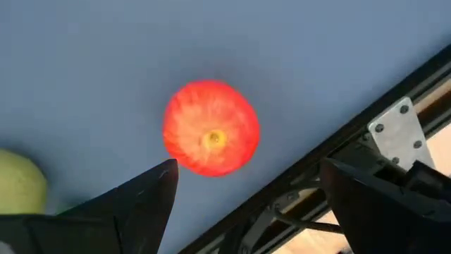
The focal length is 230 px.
Laterally, the red round fruit seen at (x=211, y=127) lies away from the gripper tips by 0.02 m to the left.
Only counting the approach direction, the red round fruit seen at (x=211, y=127) is forward of the fingertip plane by 0.05 m.
